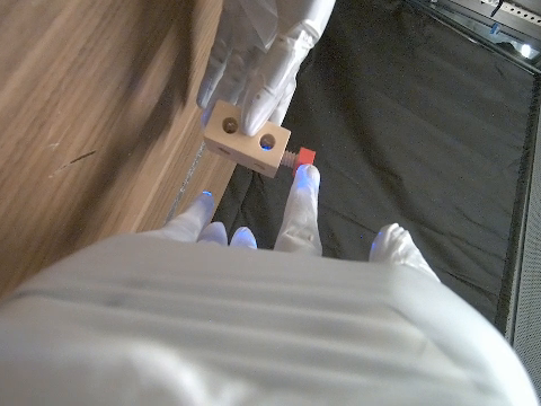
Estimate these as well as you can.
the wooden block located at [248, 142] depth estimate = 19 centimeters
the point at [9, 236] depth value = 15 centimeters
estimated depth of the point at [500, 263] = 69 centimeters
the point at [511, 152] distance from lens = 79 centimeters
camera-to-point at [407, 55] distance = 83 centimeters
